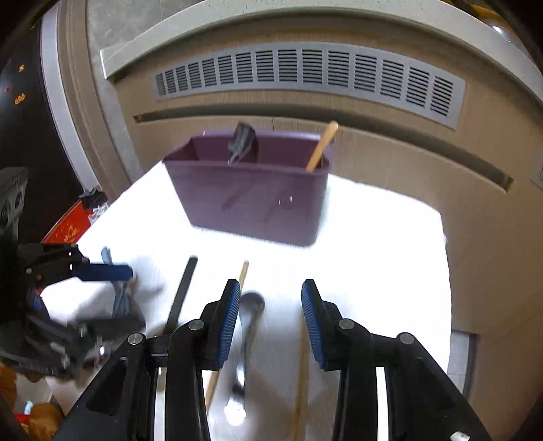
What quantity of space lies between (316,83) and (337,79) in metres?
0.03

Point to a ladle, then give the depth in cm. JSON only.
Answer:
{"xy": [249, 325], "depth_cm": 18.6}

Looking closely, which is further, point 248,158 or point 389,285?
point 248,158

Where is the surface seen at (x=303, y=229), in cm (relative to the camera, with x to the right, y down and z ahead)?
(3.6, -0.1, 22.4)

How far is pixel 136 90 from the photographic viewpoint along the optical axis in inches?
14.55

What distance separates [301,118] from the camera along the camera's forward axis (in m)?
0.31

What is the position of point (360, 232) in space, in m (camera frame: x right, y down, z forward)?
(0.117, 0.002, 0.255)

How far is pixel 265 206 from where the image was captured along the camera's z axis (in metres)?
0.21

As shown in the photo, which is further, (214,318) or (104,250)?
(104,250)

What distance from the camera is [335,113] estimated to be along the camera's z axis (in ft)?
0.88

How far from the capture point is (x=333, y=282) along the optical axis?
212 mm

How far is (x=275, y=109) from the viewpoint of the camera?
30.7 centimetres

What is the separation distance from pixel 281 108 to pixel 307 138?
12.5cm

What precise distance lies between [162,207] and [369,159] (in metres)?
0.35

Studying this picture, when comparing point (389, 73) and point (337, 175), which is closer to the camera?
point (389, 73)

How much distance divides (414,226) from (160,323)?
13.86 inches

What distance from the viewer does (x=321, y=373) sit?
0.15m

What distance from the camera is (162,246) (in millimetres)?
261
